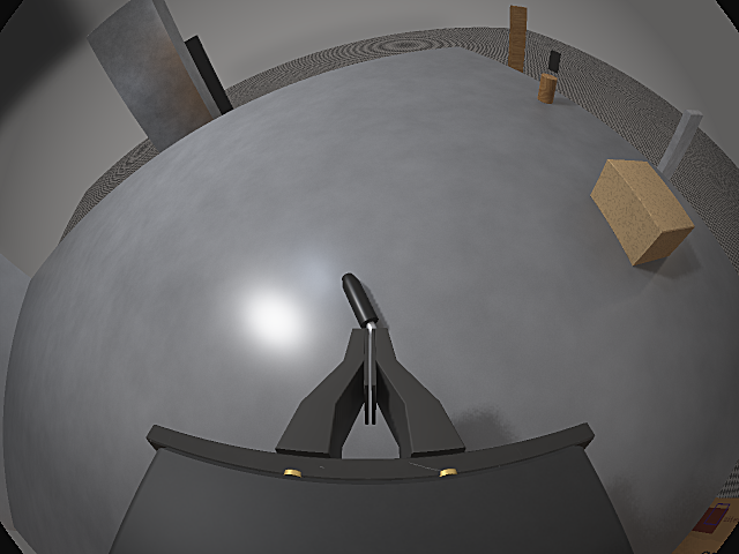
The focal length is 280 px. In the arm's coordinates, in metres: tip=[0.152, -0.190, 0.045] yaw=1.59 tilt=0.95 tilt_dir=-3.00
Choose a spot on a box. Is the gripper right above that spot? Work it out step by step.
Box: at (641, 210)
Going straight down, the gripper lands at: (386, 372)
Error right in the picture ~ 0.205 m
Error up in the picture ~ 0.078 m
Picture right, in the arm's axes = (cos(yaw), sin(yaw)) = (cos(1.59), sin(1.59)) = (-0.019, 1.000)
Picture up, in the arm's axes = (-sin(yaw), cos(yaw)) = (-1.000, -0.019)
Move = error right * picture right + error up * picture up = 0.205 * (-0.019, 1.000) + 0.078 * (-1.000, -0.019) = (-0.082, 0.204) m
New position = tip + move = (0.152, -0.190) + (-0.082, 0.204) = (0.070, 0.014) m
Length of the move = sqrt((-0.082)**2 + 0.204**2) = 0.220 m
Lined up (within 0.02 m)? 0.220 >= 0.02, so no
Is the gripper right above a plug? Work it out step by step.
Plug: at (359, 302)
Going straight down, the gripper lands at: (386, 372)
Error right in the picture ~ -0.013 m
Error up in the picture ~ 0.041 m
Picture right, in the arm's axes = (cos(yaw), sin(yaw)) = (cos(1.59), sin(1.59)) = (-0.019, 1.000)
Picture up, in the arm's axes = (-sin(yaw), cos(yaw)) = (-1.000, -0.019)
Move = error right * picture right + error up * picture up = -0.013 * (-0.019, 1.000) + 0.041 * (-1.000, -0.019) = (-0.041, -0.014) m
New position = tip + move = (0.152, -0.190) + (-0.041, -0.014) = (0.111, -0.204) m
Length of the move = sqrt((-0.041)**2 + (-0.014)**2) = 0.043 m
Lined up (within 0.02 m)? 0.043 >= 0.02, so no
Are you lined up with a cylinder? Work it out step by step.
Cylinder: at (547, 88)
Going straight down, the gripper lands at: (386, 372)
Error right in the picture ~ 0.248 m
Error up in the picture ~ 0.330 m
Picture right, in the arm's axes = (cos(yaw), sin(yaw)) = (cos(1.59), sin(1.59)) = (-0.019, 1.000)
Picture up, in the arm's axes = (-sin(yaw), cos(yaw)) = (-1.000, -0.019)
Move = error right * picture right + error up * picture up = 0.248 * (-0.019, 1.000) + 0.330 * (-1.000, -0.019) = (-0.335, 0.242) m
New position = tip + move = (0.152, -0.190) + (-0.335, 0.242) = (-0.183, 0.052) m
Length of the move = sqrt((-0.335)**2 + 0.242**2) = 0.413 m
Lined up (within 0.02 m)? 0.413 >= 0.02, so no
